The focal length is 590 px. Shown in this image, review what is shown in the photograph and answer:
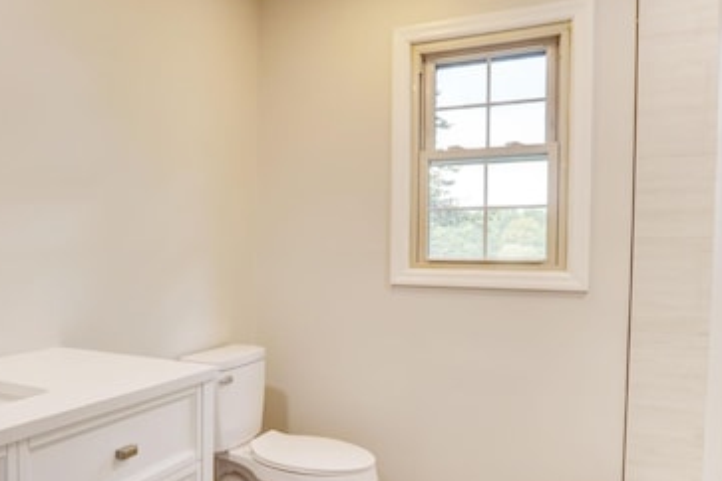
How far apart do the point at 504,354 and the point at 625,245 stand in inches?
23.2

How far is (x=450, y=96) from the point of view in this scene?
2652 millimetres

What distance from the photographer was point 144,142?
2052 mm

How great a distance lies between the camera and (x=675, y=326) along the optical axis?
90.0 inches

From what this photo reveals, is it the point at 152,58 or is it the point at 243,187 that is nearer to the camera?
the point at 152,58

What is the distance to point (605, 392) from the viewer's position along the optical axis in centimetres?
236

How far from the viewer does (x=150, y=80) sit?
82.2 inches

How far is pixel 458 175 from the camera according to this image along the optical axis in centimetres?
262

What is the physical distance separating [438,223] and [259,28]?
1.26 metres

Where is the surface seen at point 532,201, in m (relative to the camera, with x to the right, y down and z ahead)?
(0.65, -0.15, 2.53)

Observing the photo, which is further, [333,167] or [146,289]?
[333,167]

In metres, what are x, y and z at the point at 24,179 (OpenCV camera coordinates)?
(-0.96, -0.18, 1.57)

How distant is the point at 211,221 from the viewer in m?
2.46

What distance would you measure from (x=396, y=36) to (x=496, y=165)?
2.25ft

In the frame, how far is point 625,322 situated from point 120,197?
1869 mm

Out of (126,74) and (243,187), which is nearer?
(126,74)

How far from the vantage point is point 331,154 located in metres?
2.72

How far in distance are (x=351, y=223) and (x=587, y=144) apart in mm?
954

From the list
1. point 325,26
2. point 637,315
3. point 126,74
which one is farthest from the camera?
point 325,26

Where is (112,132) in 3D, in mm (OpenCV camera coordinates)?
(-838, -366, 1902)

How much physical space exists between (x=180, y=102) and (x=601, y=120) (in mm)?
1571

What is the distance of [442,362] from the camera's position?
2.54 metres

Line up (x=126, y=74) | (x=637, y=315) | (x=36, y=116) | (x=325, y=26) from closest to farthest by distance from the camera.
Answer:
1. (x=36, y=116)
2. (x=126, y=74)
3. (x=637, y=315)
4. (x=325, y=26)
